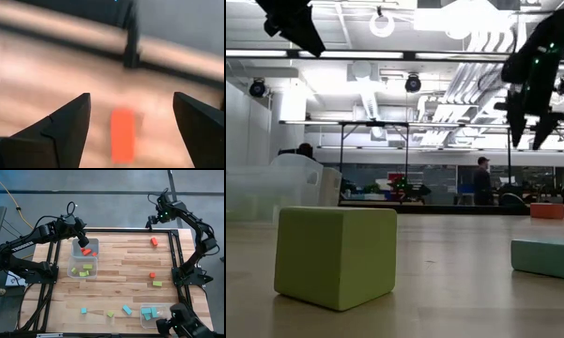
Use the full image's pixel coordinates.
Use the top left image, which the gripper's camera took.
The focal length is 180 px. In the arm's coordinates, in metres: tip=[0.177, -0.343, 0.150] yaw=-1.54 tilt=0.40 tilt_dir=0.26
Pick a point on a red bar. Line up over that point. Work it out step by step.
Red bar: pixel (123, 134)
Going straight down, the gripper lands at: (134, 85)
Gap right in the picture ≈ -0.015 m
Gap up in the picture ≈ -0.064 m
Picture right, in the arm's axes = (cos(yaw), sin(yaw)) = (cos(-1.54), sin(-1.54)) = (0.031, -1.000)
Picture up, in the arm's axes = (-sin(yaw), cos(yaw)) = (1.000, 0.031)
Move = gap right · picture right + gap up · picture up = -0.015 · (0.031, -1.000) + (-0.064) · (1.000, 0.031) = (-0.064, 0.013) m
Goal = tip + move = (0.177, -0.343) + (-0.064, 0.013) = (0.113, -0.330) m
Distance to move = √((-0.064)² + 0.013²) = 0.065 m
Lined up before moving (within 0.02 m)? 0.065 ≥ 0.02, so no
